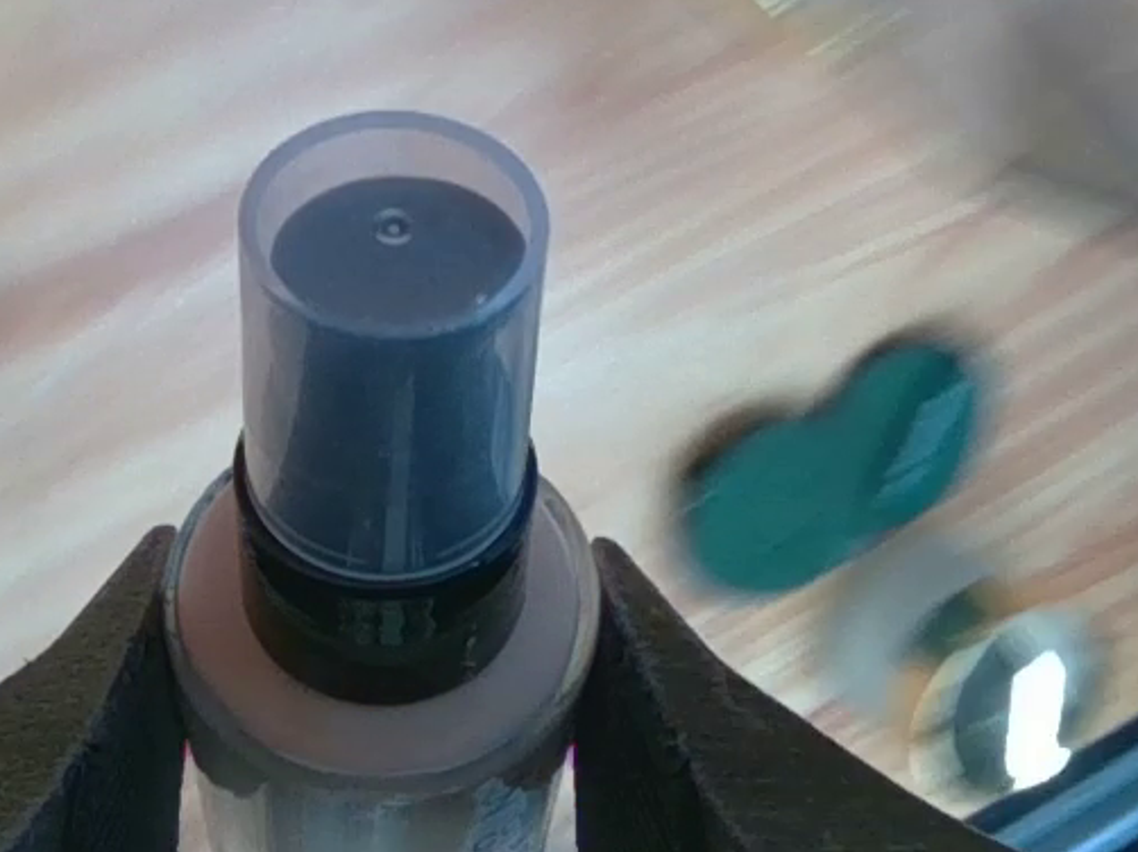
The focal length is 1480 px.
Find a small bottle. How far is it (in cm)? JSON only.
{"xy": [384, 585], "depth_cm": 10.4}
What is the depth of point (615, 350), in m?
0.345
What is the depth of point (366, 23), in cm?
29.8
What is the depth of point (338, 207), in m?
0.096
